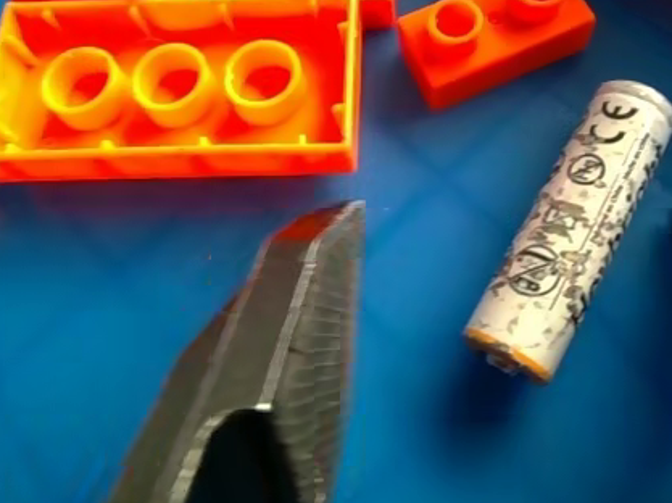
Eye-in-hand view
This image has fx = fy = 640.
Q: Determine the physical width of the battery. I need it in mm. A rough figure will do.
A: 13 mm
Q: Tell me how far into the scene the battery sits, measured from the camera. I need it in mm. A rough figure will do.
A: 93 mm
